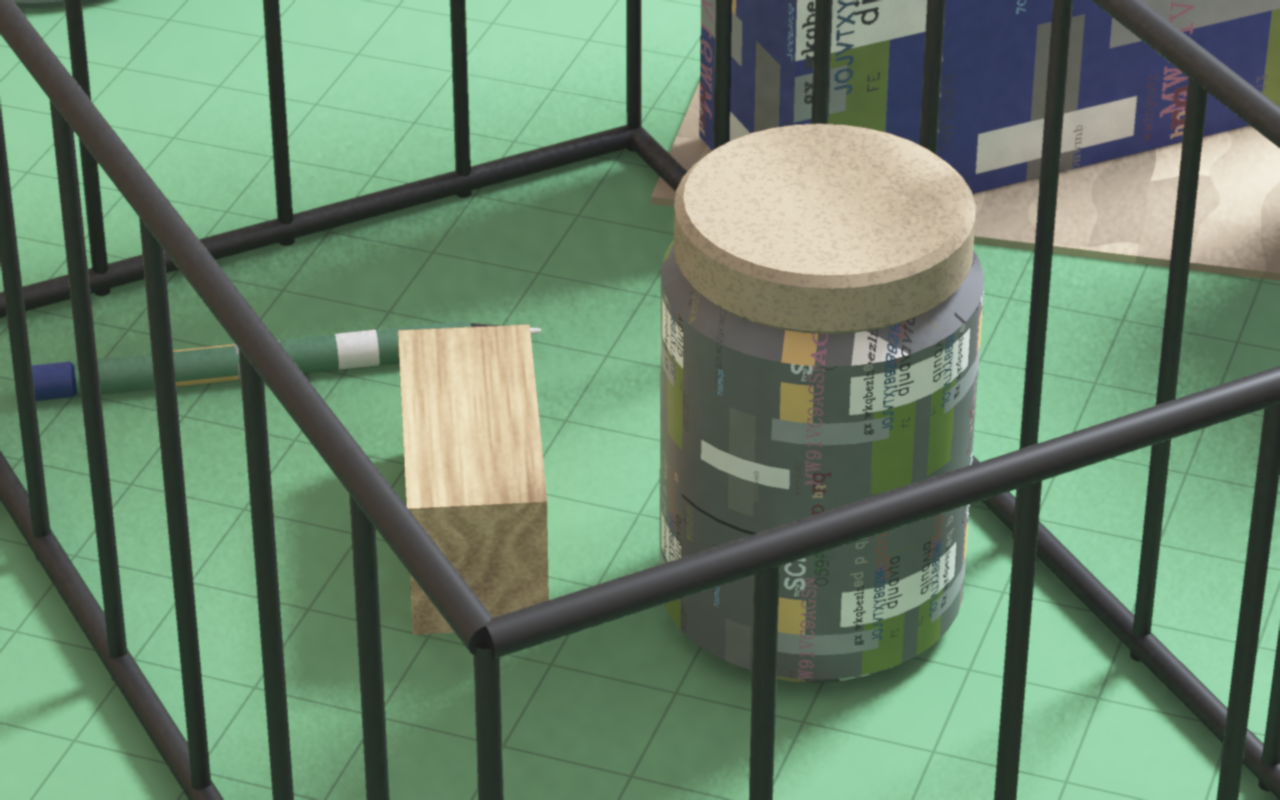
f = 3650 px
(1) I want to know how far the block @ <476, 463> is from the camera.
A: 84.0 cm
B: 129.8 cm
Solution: A
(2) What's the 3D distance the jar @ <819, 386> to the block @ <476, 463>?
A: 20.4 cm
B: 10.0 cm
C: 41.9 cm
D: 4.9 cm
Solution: B
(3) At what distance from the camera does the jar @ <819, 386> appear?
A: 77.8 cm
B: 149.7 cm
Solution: A
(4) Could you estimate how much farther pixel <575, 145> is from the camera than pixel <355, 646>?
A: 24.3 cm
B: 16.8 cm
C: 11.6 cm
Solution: B
